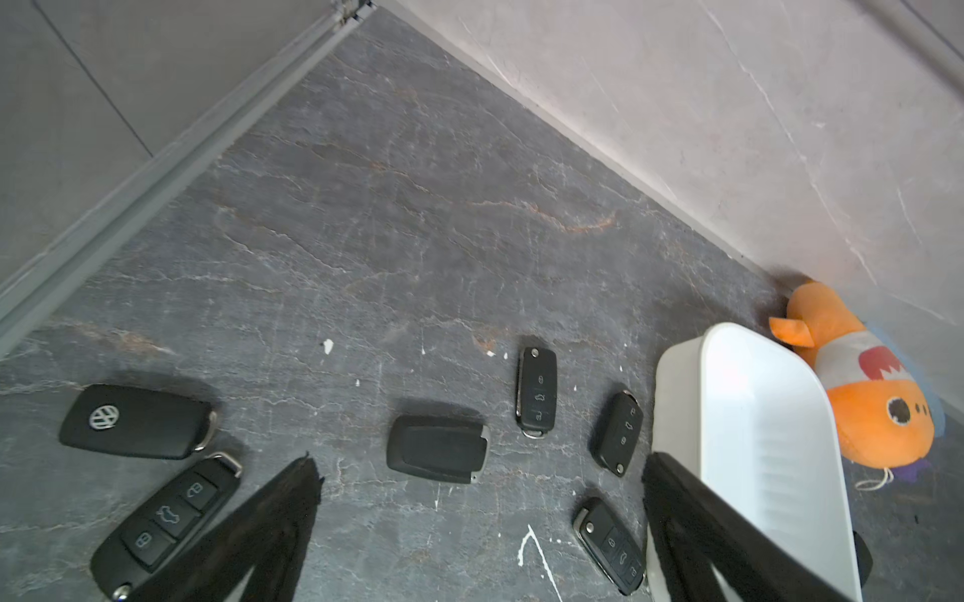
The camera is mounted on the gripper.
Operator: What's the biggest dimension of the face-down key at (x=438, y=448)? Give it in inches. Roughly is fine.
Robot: Based on the photo, the length of the face-down key at (x=438, y=448) is estimated at 3 in.
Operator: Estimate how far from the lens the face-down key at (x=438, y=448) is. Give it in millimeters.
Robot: From where the picture was taken, the face-down key at (x=438, y=448) is about 242 mm away.
